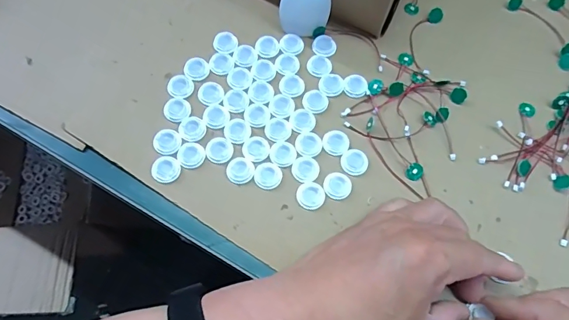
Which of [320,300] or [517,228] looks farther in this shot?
[517,228]

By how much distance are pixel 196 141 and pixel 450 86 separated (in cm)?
23.7

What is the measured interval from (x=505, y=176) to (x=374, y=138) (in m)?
0.115

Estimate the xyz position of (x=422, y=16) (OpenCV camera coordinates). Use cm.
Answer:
(14.0, -14.6, 43.6)

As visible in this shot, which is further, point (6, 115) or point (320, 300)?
point (6, 115)

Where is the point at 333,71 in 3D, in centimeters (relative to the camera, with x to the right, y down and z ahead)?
(4.5, -8.2, 39.9)

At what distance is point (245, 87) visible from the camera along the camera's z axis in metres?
0.390

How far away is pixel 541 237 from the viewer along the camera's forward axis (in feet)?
1.145

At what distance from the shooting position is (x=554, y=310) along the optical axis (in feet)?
0.888

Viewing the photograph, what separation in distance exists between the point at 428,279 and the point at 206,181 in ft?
0.608

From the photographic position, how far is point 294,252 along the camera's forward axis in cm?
33.6

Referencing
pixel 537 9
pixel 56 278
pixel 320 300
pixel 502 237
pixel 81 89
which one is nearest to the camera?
pixel 320 300

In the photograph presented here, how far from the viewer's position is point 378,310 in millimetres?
265

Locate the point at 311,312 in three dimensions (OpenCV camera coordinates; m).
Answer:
(0.016, 0.094, 0.266)

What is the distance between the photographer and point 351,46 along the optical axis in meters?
0.415

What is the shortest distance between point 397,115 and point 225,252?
0.624ft

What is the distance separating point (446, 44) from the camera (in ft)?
1.395

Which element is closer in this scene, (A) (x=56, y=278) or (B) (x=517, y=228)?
(B) (x=517, y=228)

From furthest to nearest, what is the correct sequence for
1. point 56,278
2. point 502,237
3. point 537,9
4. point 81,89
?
1. point 56,278
2. point 537,9
3. point 81,89
4. point 502,237

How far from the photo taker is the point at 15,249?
2.499 ft

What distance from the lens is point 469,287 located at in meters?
0.323

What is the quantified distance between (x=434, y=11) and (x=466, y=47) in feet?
0.156

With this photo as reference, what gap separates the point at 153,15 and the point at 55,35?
3.57 inches
